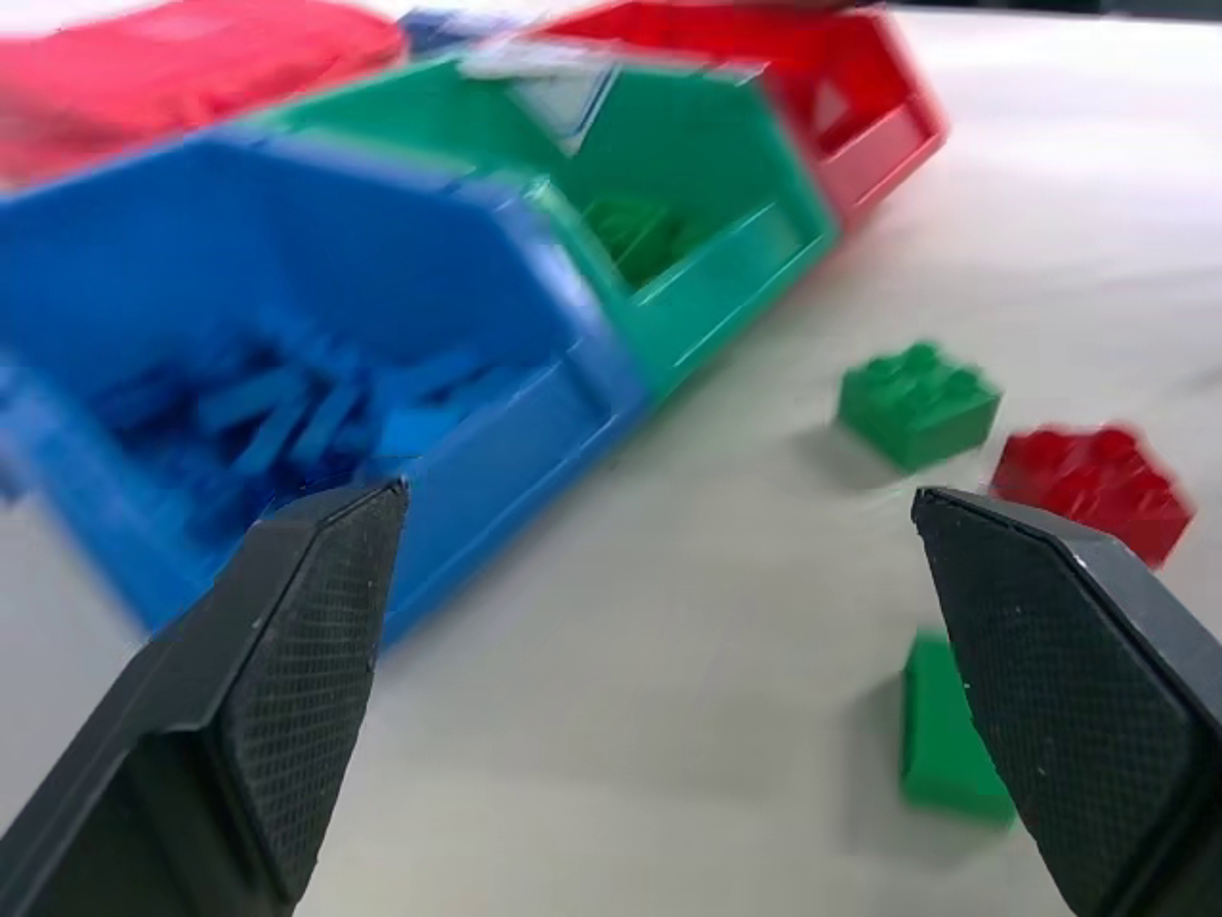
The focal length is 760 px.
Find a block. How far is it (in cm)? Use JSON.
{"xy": [923, 409], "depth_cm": 21.4}
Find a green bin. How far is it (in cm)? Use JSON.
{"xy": [684, 209], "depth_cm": 29.6}
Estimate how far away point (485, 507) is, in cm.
17.0
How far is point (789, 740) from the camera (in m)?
0.162
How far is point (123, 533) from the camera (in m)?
0.156
